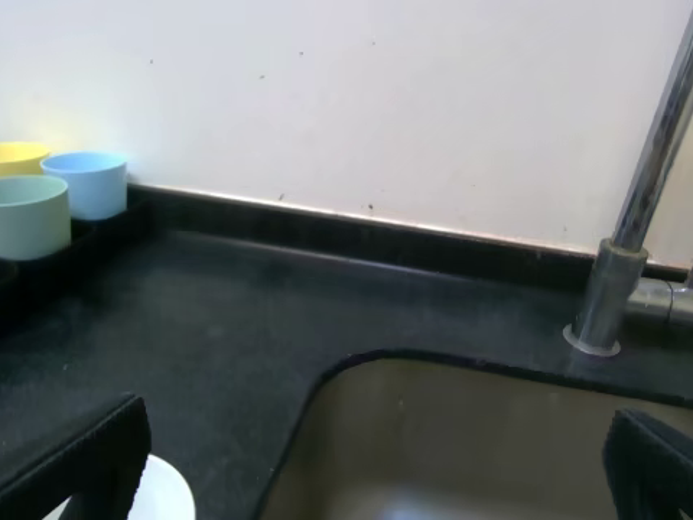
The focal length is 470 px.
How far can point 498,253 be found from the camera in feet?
1.590

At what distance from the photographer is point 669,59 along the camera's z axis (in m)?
0.398

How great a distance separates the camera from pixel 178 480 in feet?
0.843

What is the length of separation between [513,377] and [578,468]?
0.253 feet

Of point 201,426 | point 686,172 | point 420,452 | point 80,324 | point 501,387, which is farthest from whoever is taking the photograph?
point 686,172

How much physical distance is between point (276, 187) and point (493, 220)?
0.237 m

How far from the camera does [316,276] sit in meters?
0.482

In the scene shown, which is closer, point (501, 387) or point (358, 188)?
point (501, 387)

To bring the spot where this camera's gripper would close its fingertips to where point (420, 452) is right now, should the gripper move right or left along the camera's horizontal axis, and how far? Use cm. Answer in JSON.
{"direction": "right", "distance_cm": 4.4}

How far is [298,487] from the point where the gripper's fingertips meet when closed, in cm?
21.2

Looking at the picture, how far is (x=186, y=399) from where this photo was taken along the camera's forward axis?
0.319 metres

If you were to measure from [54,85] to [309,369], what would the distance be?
0.435 m

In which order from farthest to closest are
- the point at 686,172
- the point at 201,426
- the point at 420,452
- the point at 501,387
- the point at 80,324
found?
the point at 686,172 → the point at 80,324 → the point at 501,387 → the point at 420,452 → the point at 201,426

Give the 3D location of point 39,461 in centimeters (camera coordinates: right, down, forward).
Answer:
(-4.5, 3.0, 7.3)

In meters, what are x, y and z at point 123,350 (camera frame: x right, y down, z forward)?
(-0.165, 0.067, 0.363)

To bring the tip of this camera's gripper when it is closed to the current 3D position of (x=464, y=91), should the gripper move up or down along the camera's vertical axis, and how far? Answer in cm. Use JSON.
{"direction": "up", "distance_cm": 19.3}

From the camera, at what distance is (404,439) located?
1.071 ft

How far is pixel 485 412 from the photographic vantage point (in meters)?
0.345

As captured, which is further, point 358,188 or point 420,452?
point 358,188

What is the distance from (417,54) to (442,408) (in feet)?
1.047

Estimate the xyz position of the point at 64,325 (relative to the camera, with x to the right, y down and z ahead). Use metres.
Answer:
(-0.220, 0.052, 0.385)

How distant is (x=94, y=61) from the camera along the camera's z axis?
515 mm

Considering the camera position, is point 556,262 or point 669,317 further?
point 556,262

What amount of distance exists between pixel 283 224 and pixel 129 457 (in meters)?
0.440

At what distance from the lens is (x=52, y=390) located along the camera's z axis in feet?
1.056

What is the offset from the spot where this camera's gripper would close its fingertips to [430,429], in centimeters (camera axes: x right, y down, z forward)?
(5.3, 9.0, 23.4)

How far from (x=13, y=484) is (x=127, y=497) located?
30 millimetres
